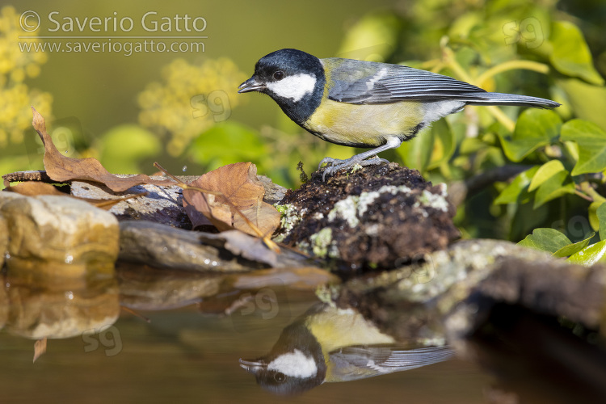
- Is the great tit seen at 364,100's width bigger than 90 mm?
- no
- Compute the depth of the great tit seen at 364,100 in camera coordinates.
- 41.2 cm
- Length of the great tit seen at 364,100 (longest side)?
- 15.3 cm
